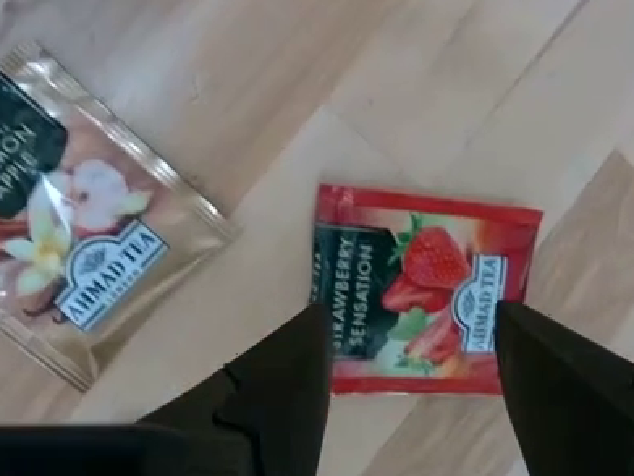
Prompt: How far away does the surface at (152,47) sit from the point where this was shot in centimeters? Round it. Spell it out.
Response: fifteen centimetres

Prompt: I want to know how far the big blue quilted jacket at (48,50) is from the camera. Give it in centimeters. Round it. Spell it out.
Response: no big blue quilted jacket in this image

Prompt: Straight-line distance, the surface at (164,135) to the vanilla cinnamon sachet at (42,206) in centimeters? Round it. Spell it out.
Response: four centimetres

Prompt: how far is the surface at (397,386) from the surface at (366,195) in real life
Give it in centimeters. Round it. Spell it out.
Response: six centimetres

